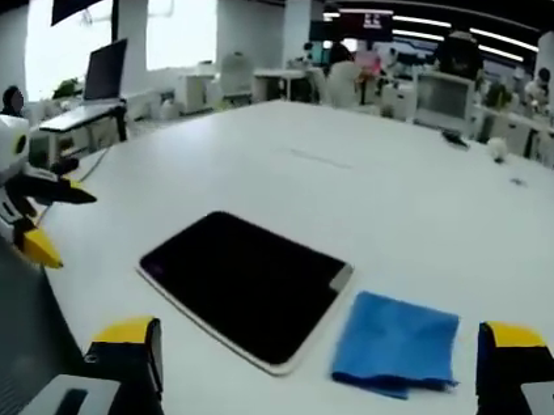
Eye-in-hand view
- How far apart, point to point, are the spot at (297, 212) and the white table at (435, 208)?
1) 9.7 in 2) 32.8 in 3) 17.8 in 4) 5.2 in
- 1) 9.7 in
- How far from the camera would you say the white table at (435, 208) is?
1) 30.0 in 2) 17.0 in
- 2) 17.0 in
- From the camera's point of view, is the spot at (413, 389) more than 3.9 in away?
1) No 2) Yes
- 2) Yes
- Which has the larger distance to the camera, the spot at (469, 70) or the spot at (507, 339)?
1) the spot at (469, 70) 2) the spot at (507, 339)
- 1) the spot at (469, 70)
- Need depth of the spot at (169, 70) from the camera.
1) 33.8 in 2) 59.0 in 3) 103.2 in 4) 180.3 in
- 4) 180.3 in
